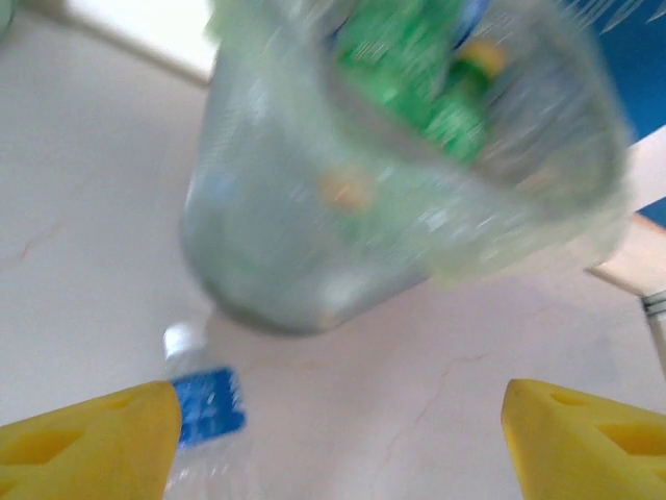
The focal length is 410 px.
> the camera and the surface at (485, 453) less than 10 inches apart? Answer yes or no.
no
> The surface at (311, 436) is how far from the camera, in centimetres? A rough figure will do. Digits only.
37
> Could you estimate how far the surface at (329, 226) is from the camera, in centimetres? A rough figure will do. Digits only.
22
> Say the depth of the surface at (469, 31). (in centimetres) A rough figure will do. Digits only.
28
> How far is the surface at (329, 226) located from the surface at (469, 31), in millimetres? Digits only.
183
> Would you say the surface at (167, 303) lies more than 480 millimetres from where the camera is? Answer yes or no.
no
